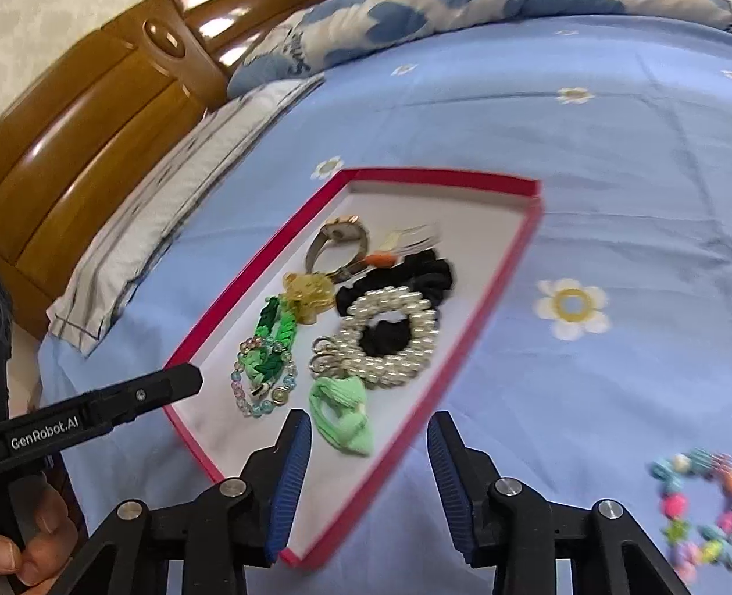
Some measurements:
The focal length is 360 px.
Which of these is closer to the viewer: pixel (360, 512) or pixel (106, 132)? Pixel (360, 512).
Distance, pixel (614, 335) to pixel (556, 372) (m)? 0.043 metres.
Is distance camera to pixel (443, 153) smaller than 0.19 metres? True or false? False.
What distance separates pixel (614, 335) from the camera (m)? 0.166 metres.
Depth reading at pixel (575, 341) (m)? 0.175 metres.
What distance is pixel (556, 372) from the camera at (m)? 0.170 metres.
